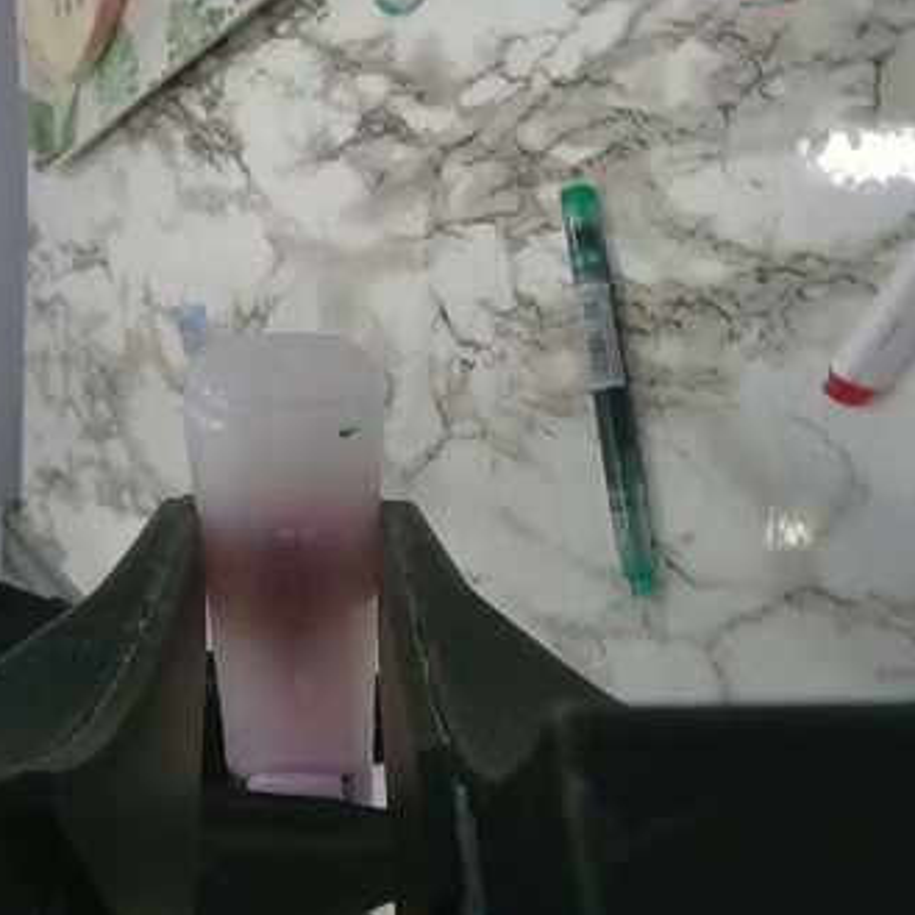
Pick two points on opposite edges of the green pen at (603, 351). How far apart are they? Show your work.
Physical size ≈ 11.6 cm
Endpoints: (575, 184), (645, 595)
Size in the image = √((645 − 575)² + (595 − 184)²) = 417 px
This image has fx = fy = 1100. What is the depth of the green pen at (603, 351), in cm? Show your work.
Depth = focal length × physical size / size in the image = 1100 × 11.6 / 417 = 30.6 cm
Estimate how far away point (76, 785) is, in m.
0.069
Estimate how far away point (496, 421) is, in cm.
35.4
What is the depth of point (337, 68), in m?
0.429
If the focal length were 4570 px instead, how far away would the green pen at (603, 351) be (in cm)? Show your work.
Depth = focal length × physical size / size in the image = 4570 × 11.6 / 417 = 127.1 cm
